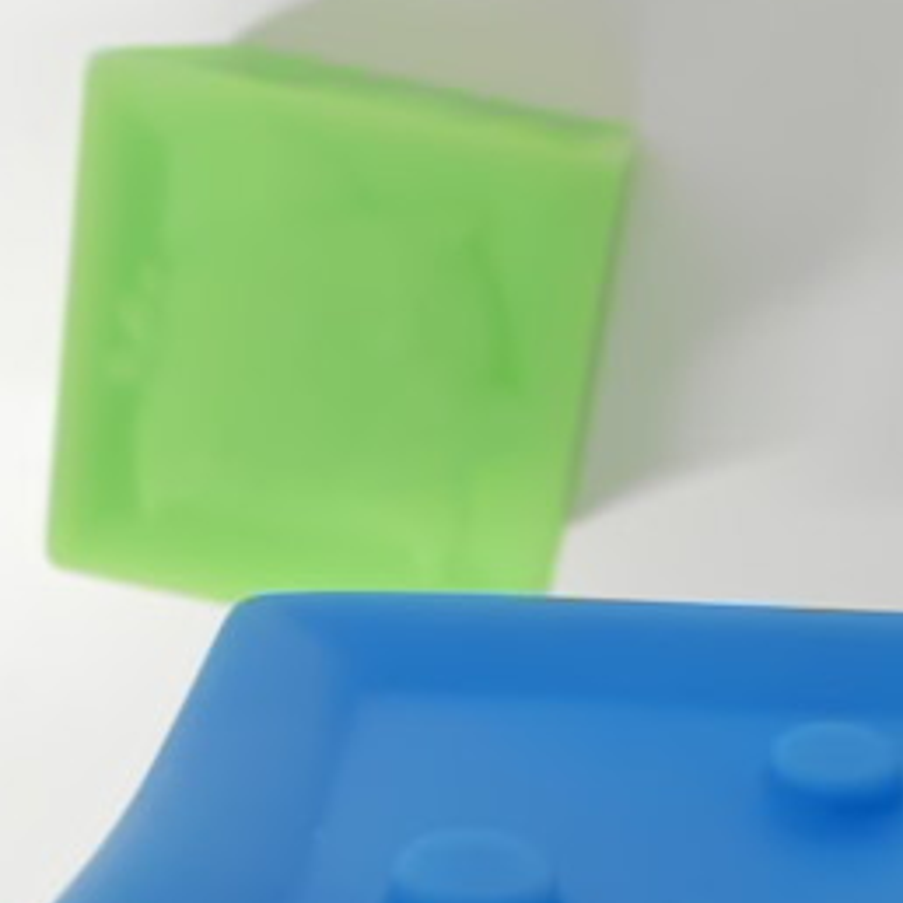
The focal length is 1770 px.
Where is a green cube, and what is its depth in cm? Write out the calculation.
Position in the image: (344, 274)
Opposite edges: (72, 293), (589, 384)
Apparent size = √((589 − 72)² + (384 − 293)²) = 525 px
Physical size ≈ 5.4 cm
Depth = focal length × physical size / apparent size = 1770 × 5.4 / 525 = 18.2 cm
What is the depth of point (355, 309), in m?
0.183
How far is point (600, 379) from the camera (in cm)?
23.6
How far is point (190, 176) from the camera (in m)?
0.180
